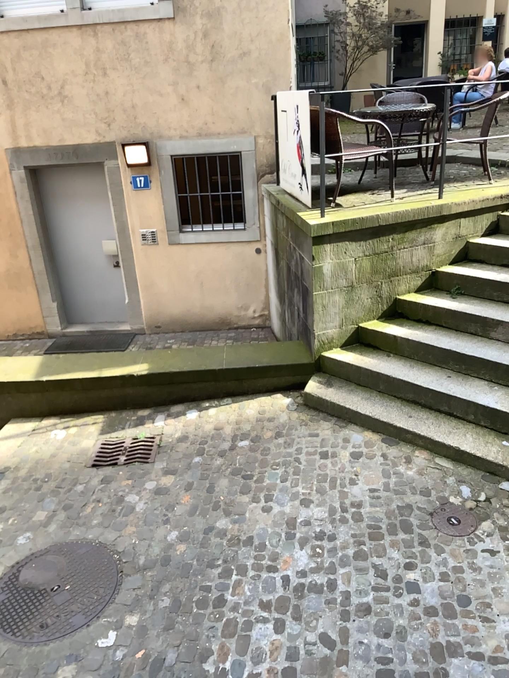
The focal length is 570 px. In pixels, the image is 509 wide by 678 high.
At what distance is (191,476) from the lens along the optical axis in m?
4.01

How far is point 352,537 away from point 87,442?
229cm

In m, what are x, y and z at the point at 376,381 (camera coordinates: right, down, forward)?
(0.98, 0.40, 4.51)

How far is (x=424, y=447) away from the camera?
3965 mm

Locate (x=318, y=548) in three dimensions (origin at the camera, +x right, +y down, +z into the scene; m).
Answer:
(0.37, 1.24, 3.24)

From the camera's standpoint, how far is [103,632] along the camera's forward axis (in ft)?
9.39

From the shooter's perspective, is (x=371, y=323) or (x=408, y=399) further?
(x=371, y=323)

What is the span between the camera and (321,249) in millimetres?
4566

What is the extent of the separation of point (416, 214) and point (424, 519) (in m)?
2.51

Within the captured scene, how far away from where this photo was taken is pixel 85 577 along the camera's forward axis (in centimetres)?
320

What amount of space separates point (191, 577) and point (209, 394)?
1.97m

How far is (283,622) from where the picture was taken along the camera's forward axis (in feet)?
9.23

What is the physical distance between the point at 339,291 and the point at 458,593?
2.50 metres

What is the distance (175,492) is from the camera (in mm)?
3857

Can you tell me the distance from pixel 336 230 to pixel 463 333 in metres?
1.31

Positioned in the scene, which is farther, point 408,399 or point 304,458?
point 408,399

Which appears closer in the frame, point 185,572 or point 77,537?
point 185,572

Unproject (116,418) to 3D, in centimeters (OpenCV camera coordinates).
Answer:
(-117, 74, 483)

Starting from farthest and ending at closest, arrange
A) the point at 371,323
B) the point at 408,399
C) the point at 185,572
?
the point at 371,323, the point at 408,399, the point at 185,572

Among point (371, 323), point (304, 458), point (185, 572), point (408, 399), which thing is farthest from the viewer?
point (371, 323)

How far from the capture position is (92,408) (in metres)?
4.93

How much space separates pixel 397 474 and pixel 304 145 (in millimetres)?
2787

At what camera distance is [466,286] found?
15.8ft
